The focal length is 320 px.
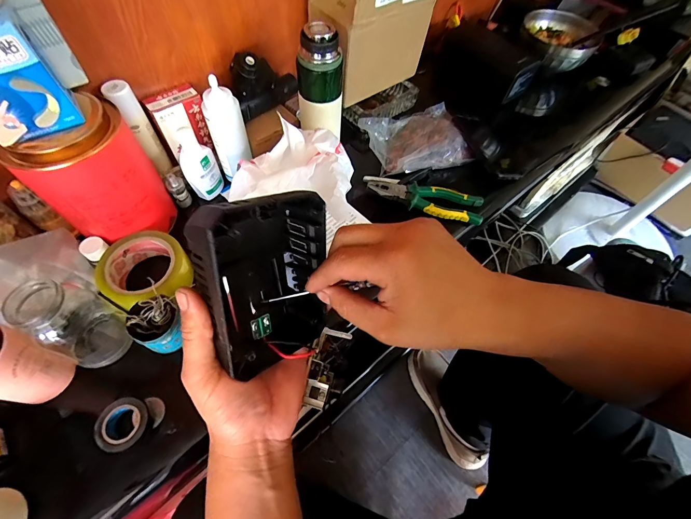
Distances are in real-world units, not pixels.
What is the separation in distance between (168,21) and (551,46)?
707 mm

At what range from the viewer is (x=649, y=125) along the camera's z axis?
995 mm

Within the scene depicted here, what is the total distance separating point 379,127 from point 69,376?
0.565 m

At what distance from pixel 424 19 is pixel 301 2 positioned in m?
0.208

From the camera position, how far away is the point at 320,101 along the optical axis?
463mm

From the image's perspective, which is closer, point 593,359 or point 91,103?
point 593,359

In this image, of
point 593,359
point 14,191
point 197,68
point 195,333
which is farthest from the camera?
point 197,68

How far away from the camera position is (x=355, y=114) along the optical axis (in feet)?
1.997

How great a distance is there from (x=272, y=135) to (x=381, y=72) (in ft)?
0.865

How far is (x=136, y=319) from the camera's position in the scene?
0.372 meters

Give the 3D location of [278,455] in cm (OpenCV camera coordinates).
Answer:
(-5.1, 15.0, 24.8)

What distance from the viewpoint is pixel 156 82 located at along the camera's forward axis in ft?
1.518

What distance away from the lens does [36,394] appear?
354 mm

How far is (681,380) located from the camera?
0.262 metres

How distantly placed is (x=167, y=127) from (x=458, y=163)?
46.9 cm

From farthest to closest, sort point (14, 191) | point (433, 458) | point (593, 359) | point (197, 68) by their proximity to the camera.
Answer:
point (433, 458), point (197, 68), point (14, 191), point (593, 359)

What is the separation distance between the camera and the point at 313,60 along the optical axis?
1.407 feet

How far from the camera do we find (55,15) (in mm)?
355

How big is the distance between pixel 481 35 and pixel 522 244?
1.755ft

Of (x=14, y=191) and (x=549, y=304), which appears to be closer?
(x=549, y=304)

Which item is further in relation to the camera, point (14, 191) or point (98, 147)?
point (14, 191)

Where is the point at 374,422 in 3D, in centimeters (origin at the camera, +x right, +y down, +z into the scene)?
(6.6, 36.5, 72.8)

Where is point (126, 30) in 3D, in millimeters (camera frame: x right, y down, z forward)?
(-272, -284, 404)
